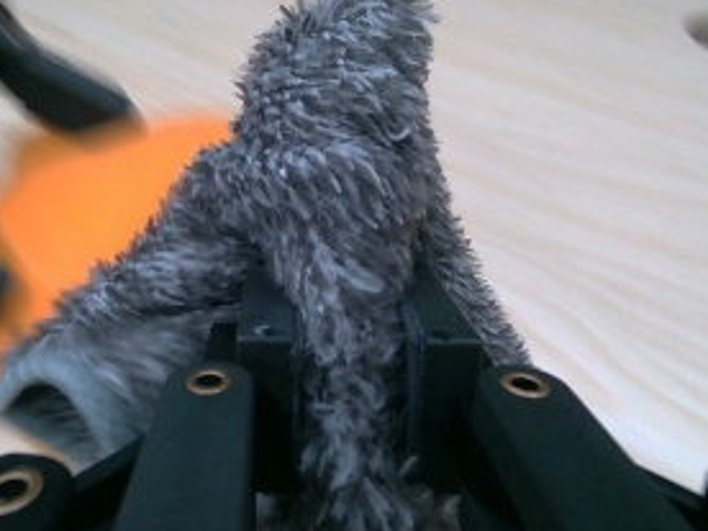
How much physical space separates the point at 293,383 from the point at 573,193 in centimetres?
23.2

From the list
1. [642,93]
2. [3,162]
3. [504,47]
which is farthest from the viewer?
[504,47]

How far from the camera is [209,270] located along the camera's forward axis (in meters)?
0.090

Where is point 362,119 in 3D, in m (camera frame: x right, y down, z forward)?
(0.001, -0.023, 0.089)

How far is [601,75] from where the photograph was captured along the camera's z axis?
338mm

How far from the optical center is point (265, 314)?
7.8 centimetres

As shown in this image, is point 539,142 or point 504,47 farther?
point 504,47

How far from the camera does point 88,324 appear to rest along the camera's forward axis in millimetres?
89

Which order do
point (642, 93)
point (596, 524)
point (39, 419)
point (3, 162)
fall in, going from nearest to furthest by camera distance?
point (596, 524) < point (39, 419) < point (3, 162) < point (642, 93)

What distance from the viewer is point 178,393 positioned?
0.064 m

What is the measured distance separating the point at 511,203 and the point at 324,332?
0.207 metres

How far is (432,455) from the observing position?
0.079 metres

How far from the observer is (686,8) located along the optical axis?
38.8 centimetres

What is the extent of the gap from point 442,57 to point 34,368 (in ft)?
1.055

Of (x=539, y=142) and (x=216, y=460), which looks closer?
(x=216, y=460)

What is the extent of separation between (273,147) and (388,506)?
55 millimetres

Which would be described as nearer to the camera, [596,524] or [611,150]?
[596,524]

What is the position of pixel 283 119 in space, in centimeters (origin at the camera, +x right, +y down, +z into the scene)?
(-1.2, -2.4, 8.9)

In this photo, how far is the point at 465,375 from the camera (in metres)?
0.076

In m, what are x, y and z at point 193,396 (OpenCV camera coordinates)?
(-0.019, 0.015, 0.064)

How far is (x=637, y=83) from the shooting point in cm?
33.2

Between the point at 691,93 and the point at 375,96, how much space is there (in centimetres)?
30.1
